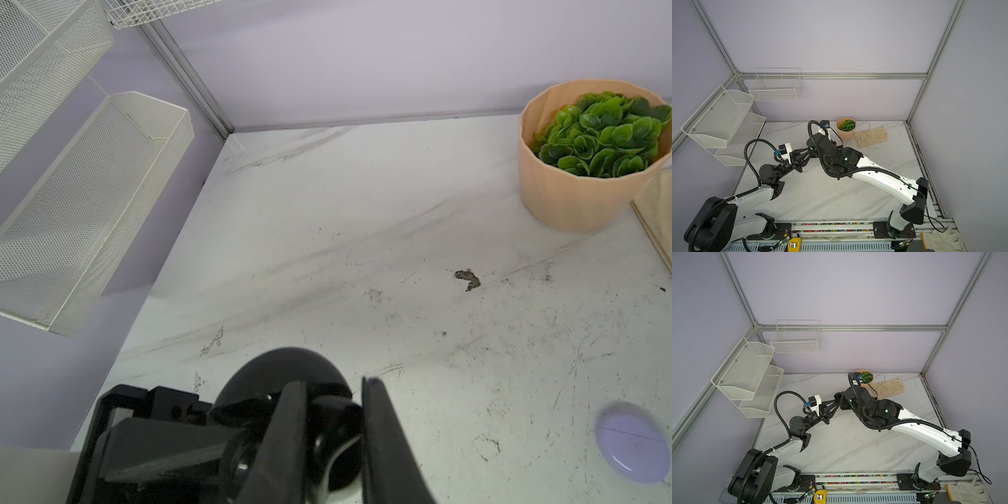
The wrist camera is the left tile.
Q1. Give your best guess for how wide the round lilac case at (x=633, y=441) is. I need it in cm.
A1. 5.5 cm

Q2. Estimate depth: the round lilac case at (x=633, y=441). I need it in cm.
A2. 29.5 cm

